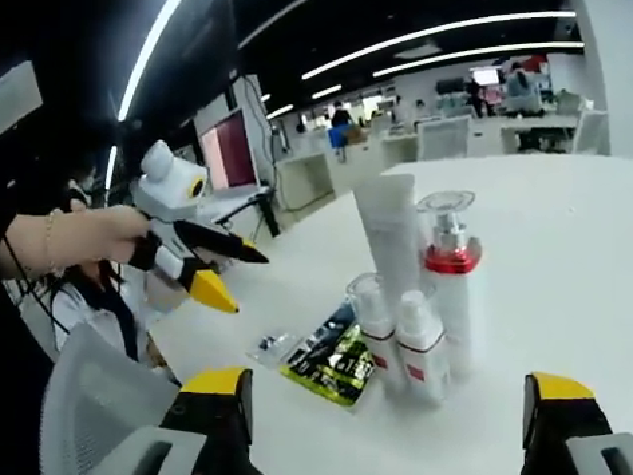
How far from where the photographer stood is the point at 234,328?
1.428ft

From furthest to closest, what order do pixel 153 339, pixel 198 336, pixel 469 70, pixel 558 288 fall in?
pixel 469 70
pixel 153 339
pixel 198 336
pixel 558 288

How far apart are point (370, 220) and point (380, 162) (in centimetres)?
268.1

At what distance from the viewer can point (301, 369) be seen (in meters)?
0.301

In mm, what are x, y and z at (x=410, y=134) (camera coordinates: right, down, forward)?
(879, -1020, 2526)

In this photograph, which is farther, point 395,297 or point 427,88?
point 427,88

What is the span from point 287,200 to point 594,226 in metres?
3.591

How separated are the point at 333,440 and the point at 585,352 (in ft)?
0.831

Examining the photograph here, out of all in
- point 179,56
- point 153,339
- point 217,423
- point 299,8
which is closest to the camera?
point 217,423

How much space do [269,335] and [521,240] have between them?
1.383 ft

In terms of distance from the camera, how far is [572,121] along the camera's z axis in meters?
1.623

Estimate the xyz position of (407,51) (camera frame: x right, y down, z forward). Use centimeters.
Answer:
(149.1, -350.0, 424.4)

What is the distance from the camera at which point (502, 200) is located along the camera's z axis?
534 millimetres

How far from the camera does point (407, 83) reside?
15.097 feet

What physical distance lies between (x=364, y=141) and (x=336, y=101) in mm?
2588

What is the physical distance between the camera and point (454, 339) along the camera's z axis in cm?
19.5

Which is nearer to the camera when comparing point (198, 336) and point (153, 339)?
point (198, 336)

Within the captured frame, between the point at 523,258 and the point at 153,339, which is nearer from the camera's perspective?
the point at 523,258

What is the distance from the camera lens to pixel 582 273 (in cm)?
24.3

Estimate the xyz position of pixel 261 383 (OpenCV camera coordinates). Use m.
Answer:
(-0.073, 0.171, 0.303)

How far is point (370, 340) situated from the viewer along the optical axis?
0.674 ft

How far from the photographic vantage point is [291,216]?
12.103ft

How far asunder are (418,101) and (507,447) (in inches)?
216.80
